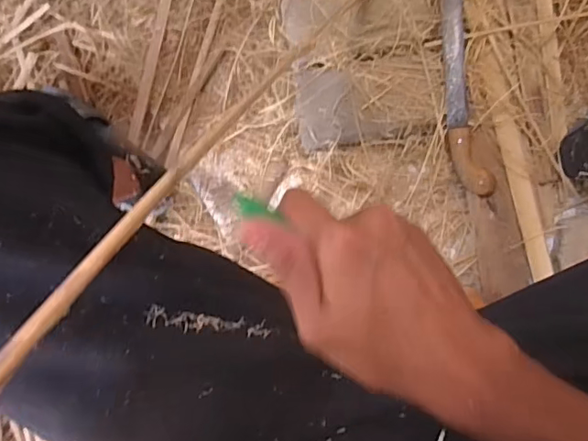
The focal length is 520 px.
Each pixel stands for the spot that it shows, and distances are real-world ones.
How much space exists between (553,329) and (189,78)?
62.4cm

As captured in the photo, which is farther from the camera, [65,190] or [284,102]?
[284,102]

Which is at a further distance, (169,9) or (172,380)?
(169,9)

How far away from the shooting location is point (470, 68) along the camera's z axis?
687 millimetres

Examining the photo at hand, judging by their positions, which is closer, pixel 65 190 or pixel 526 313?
pixel 65 190

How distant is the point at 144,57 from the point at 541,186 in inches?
24.86

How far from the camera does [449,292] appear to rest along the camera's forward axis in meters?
0.25

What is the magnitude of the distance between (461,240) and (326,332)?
55.1cm

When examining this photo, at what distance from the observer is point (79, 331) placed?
1.106 feet

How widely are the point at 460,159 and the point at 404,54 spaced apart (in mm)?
169

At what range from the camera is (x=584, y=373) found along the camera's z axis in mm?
365

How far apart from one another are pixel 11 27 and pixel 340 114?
21.04 inches

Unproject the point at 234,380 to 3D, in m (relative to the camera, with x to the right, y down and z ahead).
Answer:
(-0.038, 0.110, 0.377)

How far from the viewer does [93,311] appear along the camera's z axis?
0.34 m

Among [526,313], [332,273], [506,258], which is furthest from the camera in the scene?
[506,258]

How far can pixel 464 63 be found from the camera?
0.69m

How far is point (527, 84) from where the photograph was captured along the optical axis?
2.312 feet

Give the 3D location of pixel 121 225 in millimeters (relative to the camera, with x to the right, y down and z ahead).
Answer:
(-67, 1, 215)

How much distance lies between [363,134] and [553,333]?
0.39 metres

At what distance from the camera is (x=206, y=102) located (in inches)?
31.33

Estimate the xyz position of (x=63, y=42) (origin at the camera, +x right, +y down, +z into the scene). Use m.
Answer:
(-0.350, -0.278, 0.822)

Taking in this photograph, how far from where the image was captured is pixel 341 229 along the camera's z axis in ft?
0.80

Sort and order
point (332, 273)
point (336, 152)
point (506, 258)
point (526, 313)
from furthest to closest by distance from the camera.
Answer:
point (336, 152), point (506, 258), point (526, 313), point (332, 273)
